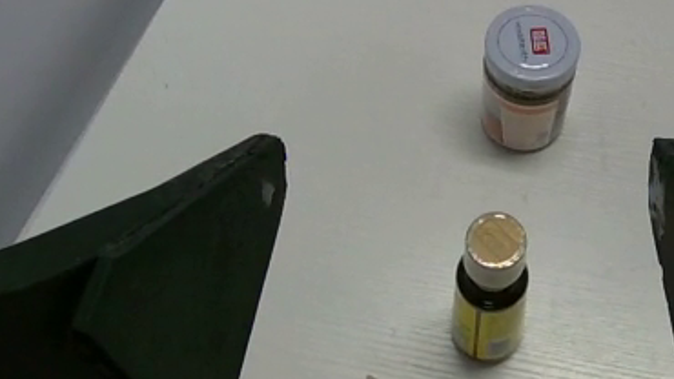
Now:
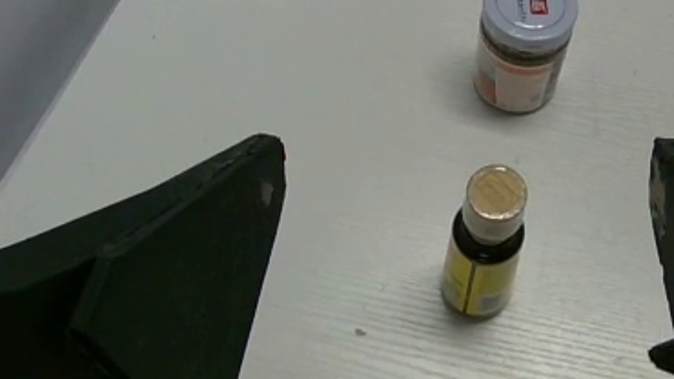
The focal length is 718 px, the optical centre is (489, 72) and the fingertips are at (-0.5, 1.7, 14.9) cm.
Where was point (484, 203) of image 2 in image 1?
[483, 252]
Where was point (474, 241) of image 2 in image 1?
[477, 288]
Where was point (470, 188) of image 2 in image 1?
[470, 237]
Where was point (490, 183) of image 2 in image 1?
[489, 231]
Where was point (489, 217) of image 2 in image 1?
[488, 266]
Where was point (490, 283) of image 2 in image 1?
[497, 328]
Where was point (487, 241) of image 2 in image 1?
[489, 288]
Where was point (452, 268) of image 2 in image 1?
[459, 314]
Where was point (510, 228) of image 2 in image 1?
[512, 275]
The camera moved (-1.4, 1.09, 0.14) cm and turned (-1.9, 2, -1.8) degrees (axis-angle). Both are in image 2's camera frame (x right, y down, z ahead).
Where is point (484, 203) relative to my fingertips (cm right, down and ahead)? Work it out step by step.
In image 1: (483, 252)
Lens distortion: small
Without the rotation = (483, 252) rotated by (1.9, -2, 1.8) degrees = (453, 226)
Disparity in x = 453 - 484 = -31 px
Pixels from centre = 453 - 489 = -36 px
Depth = (focal length × move right - pixels from centre × move ahead) / disparity = (718 × (-1.4) - (-36) × 0.14) / (-31) = (-1005.2 - (-5.04)) / (-31) = -1000.16 / (-31) = 32.3 cm
Right of the camera = (x - centre x) × depth / focal length = (484 - 489) × 32.3 / 718 = -0.2 cm
Down from the camera = (y - centre y) × depth / focal length = (203 - 72) × 32.3 / 718 = 5.9 cm
Offset = (right, down, depth) - fingertips = (-0.2, 5.9, 32.3) - (-0.5, 1.7, 14.9) = (0.3, 4.2, 17.4) cm
Between the fingers? no
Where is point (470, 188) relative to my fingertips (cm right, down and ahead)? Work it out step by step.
In image 1: (470, 237)
Lens distortion: small
Without the rotation = (470, 237) rotated by (1.9, -2, 1.8) degrees = (440, 211)
Disparity in x = 440 - 470 = -30 px
Pixels from centre = 440 - 489 = -49 px
Depth = (focal length × move right - pixels from centre × move ahead) / disparity = (718 × (-1.4) - (-49) × 0.14) / (-30) = (-1005.2 - (-6.86)) / (-30) = -998.34 / (-30) = 33.3 cm
Right of the camera = (x - centre x) × depth / focal length = (470 - 489) × 33.3 / 718 = -0.9 cm
Down from the camera = (y - centre y) × depth / focal length = (188 - 72) × 33.3 / 718 = 5.4 cm
Offset = (right, down, depth) - fingertips = (-0.9, 5.4, 33.3) - (-0.5, 1.7, 14.9) = (-0.4, 3.7, 18.4) cm
Between the fingers? no
